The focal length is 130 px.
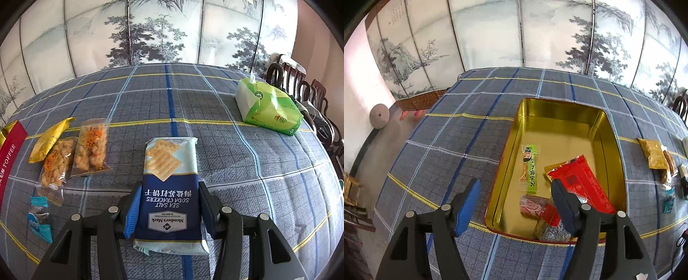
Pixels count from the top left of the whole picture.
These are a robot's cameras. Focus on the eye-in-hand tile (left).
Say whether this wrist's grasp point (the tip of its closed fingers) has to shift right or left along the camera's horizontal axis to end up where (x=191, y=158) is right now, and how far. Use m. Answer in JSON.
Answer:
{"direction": "right", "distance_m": 0.019}

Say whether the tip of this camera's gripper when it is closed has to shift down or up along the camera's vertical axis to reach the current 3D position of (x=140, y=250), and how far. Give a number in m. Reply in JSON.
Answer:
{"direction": "down", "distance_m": 0.043}

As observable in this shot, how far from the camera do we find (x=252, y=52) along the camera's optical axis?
2.309 feet

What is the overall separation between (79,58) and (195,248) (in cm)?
115.0

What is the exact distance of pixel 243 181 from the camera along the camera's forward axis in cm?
12.9

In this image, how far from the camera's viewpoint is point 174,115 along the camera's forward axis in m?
0.202

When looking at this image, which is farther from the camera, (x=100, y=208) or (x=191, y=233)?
(x=100, y=208)

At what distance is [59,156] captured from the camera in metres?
0.125

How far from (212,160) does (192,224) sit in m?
0.082

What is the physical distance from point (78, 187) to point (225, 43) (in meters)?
1.139

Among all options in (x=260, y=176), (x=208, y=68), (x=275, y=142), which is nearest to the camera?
(x=260, y=176)

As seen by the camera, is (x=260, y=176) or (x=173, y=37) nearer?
(x=260, y=176)

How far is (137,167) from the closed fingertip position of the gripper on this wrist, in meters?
0.042

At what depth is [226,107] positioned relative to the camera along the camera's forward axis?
0.227 metres

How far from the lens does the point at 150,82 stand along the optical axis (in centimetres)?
28.8

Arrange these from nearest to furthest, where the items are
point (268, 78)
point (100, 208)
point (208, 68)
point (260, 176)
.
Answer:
point (100, 208) < point (260, 176) < point (208, 68) < point (268, 78)

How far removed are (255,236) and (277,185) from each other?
11.0 cm

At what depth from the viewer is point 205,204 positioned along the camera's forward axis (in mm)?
85

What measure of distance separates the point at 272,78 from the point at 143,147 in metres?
1.362

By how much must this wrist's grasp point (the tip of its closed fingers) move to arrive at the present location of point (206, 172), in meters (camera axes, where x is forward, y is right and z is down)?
(0.010, 0.039, -0.011)

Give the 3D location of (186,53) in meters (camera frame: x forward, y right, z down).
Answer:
(0.764, 0.118, -0.691)

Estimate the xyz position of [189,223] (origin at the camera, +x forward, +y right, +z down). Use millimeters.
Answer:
(88, 15, 56)

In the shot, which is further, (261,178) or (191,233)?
(261,178)

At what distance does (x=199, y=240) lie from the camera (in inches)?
3.09

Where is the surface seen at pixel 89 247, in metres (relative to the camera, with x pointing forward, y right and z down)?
(0.052, -0.049, 0.060)

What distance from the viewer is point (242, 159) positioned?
0.149 metres

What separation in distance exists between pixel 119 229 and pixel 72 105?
0.988 ft
